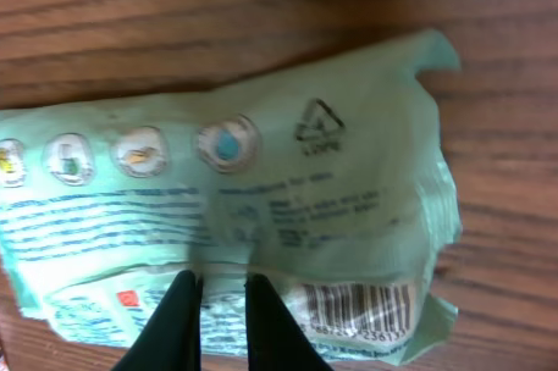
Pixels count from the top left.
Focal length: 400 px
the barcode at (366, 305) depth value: 4 inches
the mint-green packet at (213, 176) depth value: 3 inches
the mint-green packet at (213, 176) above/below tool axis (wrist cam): 1 inch up
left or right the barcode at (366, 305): right
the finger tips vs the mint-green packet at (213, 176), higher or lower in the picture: lower
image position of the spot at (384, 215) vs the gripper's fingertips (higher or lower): higher
